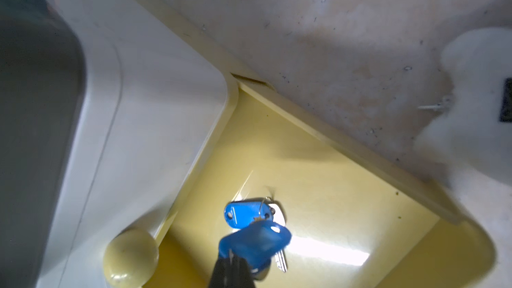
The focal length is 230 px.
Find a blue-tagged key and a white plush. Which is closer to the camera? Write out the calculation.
Blue-tagged key: pixel (247, 211), depth ≈ 20.2 cm
White plush: pixel (488, 55), depth ≈ 10.3 cm
Comparison: 10.3 < 20.2
Answer: white plush
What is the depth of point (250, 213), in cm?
20.0
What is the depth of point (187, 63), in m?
0.107
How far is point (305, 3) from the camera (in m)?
0.170
